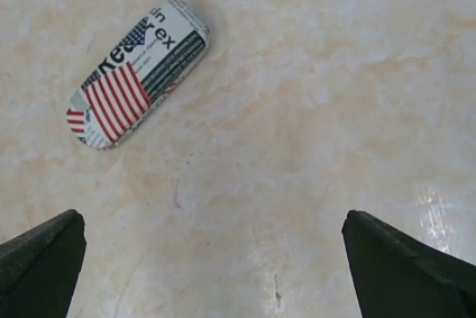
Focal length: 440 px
Compared with the jaws, the flag-print case located at x=166, y=43 is off to the left.
The along-axis distance from the fingertips to the flag-print case located at x=166, y=43 works out to 247mm.
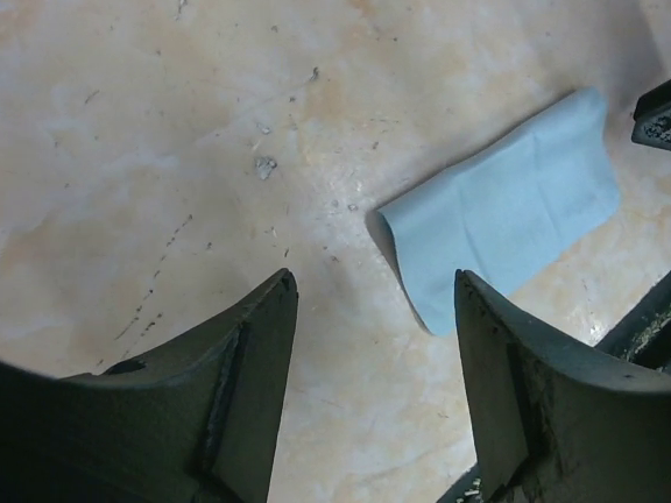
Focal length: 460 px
Compared with the jaws, the small light-blue cloth located at x=500, y=214 is off to the right.
The along-axis distance from the fingertips to the small light-blue cloth located at x=500, y=214 works out to 62mm.
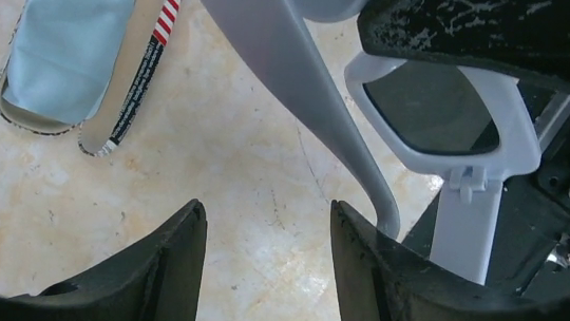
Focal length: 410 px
Compared with the jaws, the light-blue cloth located at x=78, y=7 is off to the left.
The along-axis distance from the fingertips to the light-blue cloth located at x=78, y=7 works out to 174mm.
